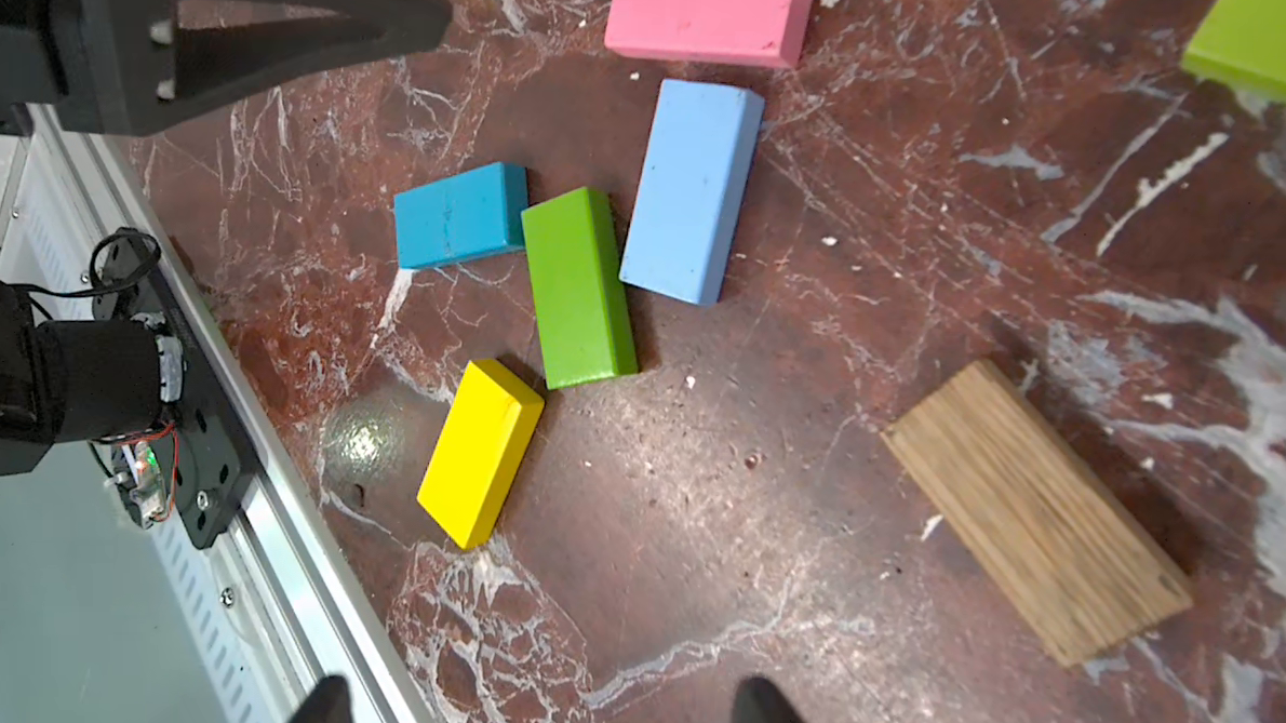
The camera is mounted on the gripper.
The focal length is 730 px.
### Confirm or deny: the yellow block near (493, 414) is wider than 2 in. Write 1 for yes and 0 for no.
0

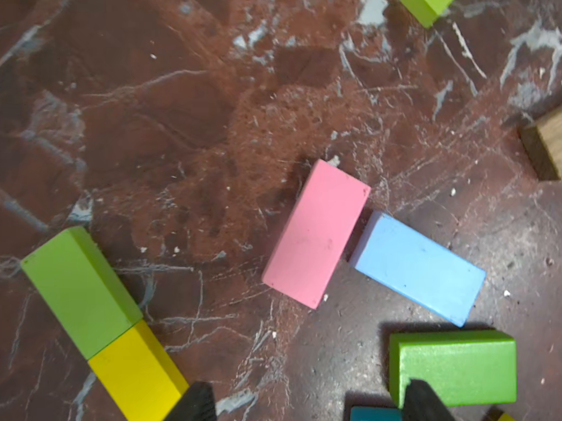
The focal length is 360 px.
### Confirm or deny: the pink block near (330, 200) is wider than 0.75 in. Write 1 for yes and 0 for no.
1

